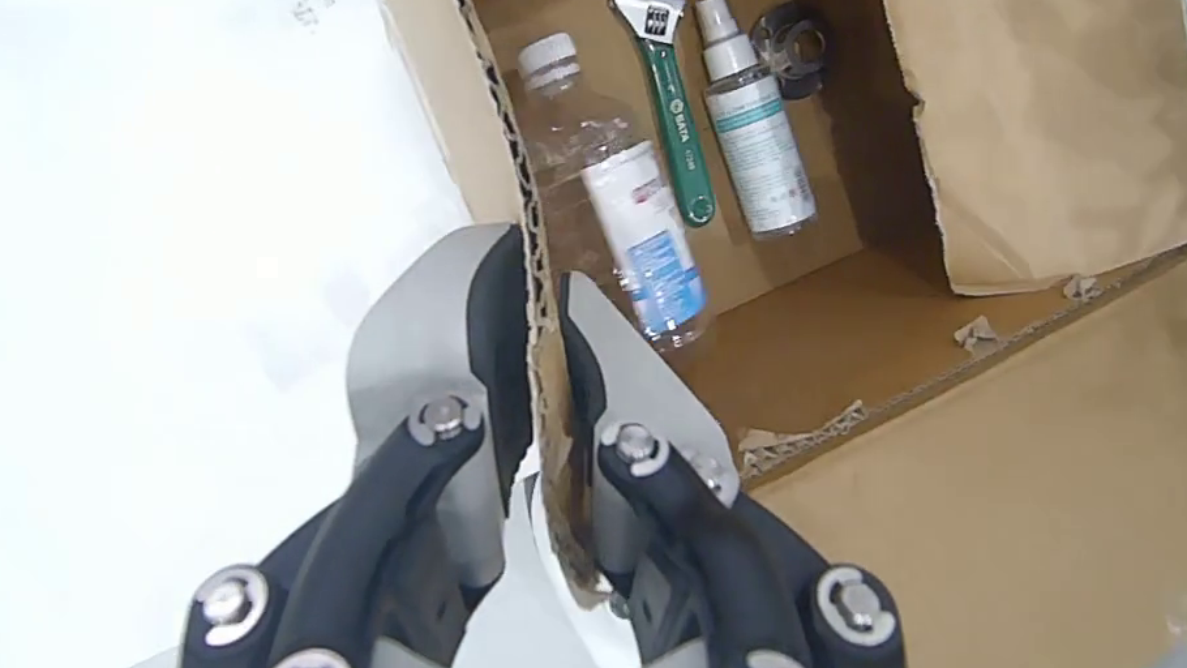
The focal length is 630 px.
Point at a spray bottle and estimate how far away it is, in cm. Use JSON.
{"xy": [755, 129], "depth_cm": 33.0}
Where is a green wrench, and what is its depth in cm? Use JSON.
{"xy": [667, 89], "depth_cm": 33.4}
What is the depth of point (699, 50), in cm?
34.3
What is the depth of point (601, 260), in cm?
33.6
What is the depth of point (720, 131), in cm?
34.3
